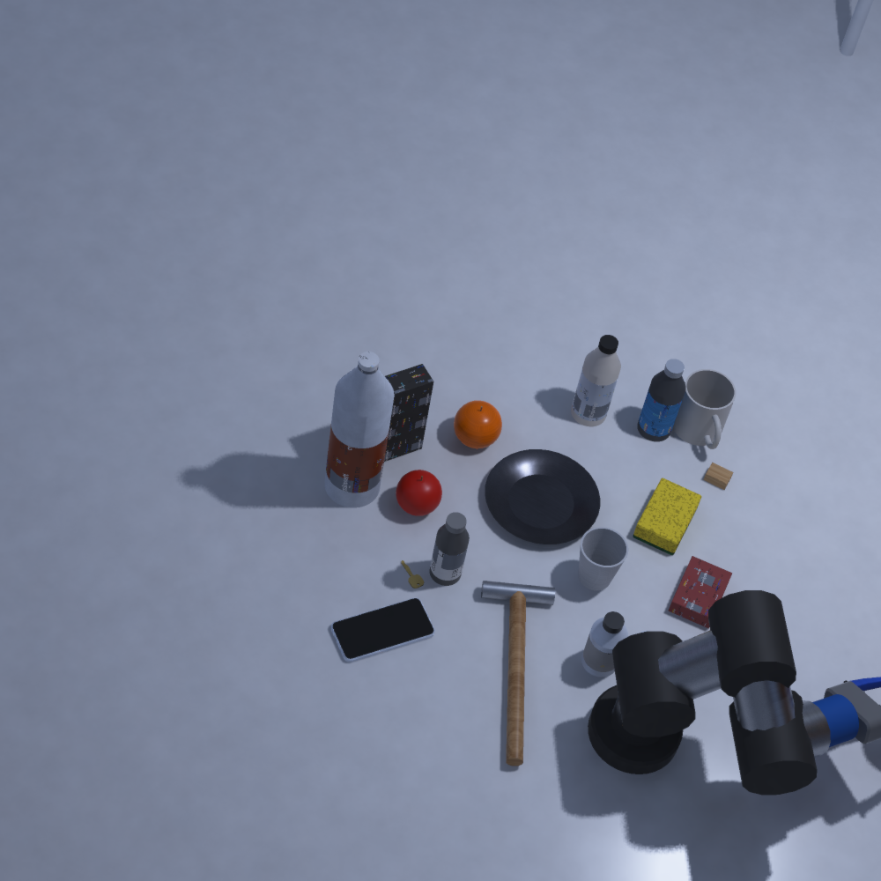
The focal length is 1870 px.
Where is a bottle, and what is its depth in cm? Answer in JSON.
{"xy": [662, 403], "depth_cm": 298.8}
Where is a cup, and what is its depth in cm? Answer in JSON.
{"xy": [601, 557], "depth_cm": 289.1}
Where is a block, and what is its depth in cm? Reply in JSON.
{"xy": [718, 476], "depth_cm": 301.6}
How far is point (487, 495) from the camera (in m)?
2.939
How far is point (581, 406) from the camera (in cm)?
304.0
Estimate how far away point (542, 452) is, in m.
3.004
